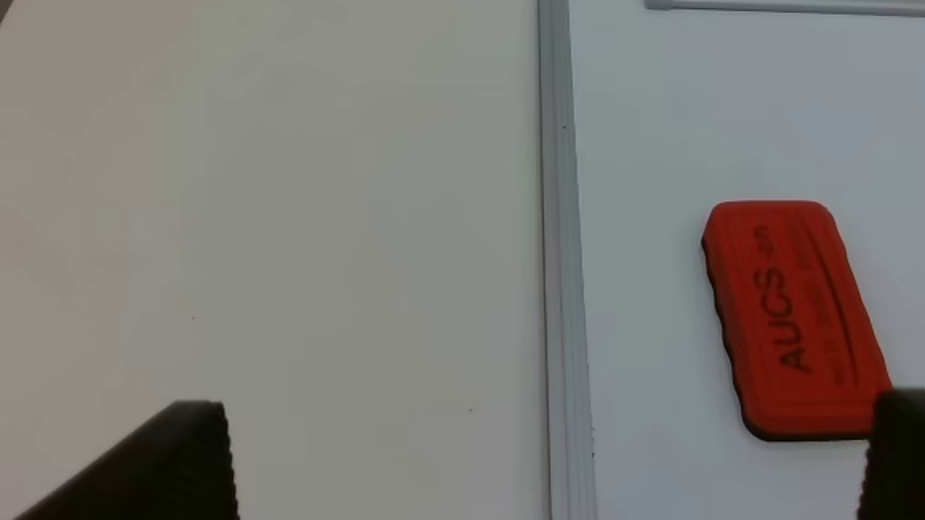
Question: How wide is the eraser seen at (808, 367) where the fingers would close on it?
Answer: It's about 0.060 meters across.

Question: Determine the length of the eraser seen at (808, 367).
Answer: Around 0.110 meters, longest side.

